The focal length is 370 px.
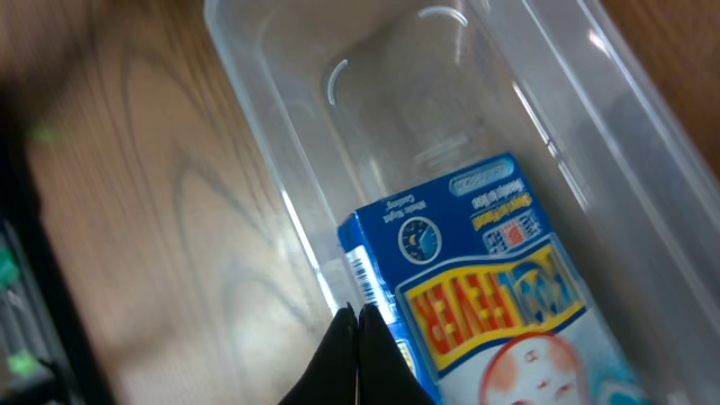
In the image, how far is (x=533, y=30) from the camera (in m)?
0.21

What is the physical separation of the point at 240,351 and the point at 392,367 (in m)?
0.24

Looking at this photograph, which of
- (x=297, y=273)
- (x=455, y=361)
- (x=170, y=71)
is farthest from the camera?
(x=170, y=71)

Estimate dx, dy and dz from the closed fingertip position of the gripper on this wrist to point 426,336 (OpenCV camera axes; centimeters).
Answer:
(3.1, 2.4, 6.4)

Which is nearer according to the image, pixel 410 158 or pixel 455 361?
pixel 455 361

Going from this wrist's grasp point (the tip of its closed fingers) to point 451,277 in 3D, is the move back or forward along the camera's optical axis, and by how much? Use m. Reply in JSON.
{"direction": "forward", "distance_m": 0.074}

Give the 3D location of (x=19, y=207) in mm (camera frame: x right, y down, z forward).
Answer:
(-317, 6, 340)

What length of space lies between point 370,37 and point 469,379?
21.0 centimetres

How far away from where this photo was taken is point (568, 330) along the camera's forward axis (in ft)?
0.57

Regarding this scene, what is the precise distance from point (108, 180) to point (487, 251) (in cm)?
31.2

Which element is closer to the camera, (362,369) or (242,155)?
(362,369)

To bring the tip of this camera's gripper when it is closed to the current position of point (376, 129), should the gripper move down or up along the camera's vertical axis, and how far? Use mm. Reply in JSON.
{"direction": "up", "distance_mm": 82}

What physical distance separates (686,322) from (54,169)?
48.2cm

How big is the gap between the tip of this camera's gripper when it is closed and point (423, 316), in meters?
0.07

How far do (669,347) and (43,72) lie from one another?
0.52m

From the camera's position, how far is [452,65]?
0.23m

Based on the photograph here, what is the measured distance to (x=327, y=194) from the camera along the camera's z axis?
251 millimetres

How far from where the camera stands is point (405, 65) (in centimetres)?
23.5

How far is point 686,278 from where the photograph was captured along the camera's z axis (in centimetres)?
19.0

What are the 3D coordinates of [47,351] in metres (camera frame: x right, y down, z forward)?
(-0.274, 0.134, 0.321)

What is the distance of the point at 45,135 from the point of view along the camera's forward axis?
0.34 meters

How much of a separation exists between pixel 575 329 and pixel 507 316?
0.04 m

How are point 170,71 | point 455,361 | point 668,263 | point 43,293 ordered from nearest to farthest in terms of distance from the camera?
point 455,361
point 668,263
point 170,71
point 43,293

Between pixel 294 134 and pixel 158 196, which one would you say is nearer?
pixel 294 134

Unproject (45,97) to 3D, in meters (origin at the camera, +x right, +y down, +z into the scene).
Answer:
(-0.289, -0.096, 0.335)

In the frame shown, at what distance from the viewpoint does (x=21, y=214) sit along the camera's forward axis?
339 millimetres

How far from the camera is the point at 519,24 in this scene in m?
0.21
